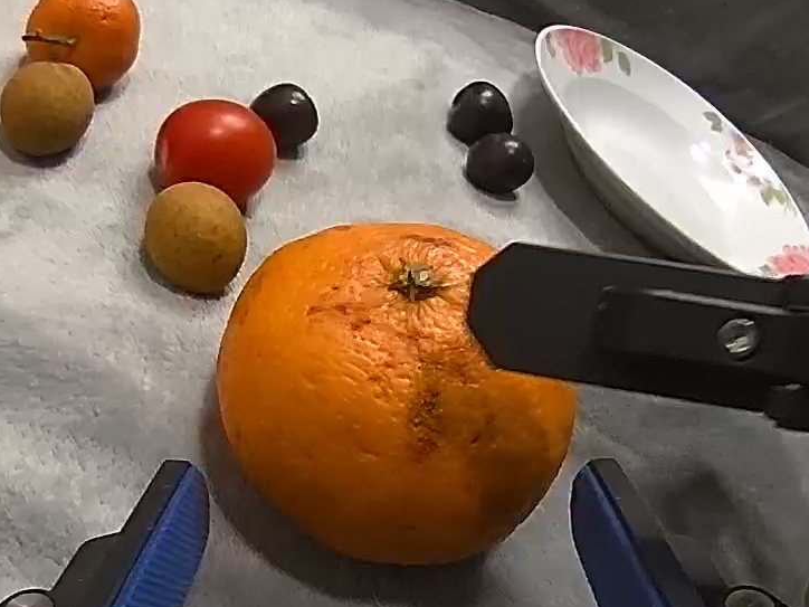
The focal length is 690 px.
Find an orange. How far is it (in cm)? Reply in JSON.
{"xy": [365, 415], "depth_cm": 10.9}
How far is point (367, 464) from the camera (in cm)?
10.9
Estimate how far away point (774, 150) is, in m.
0.498
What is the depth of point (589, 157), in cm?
25.8
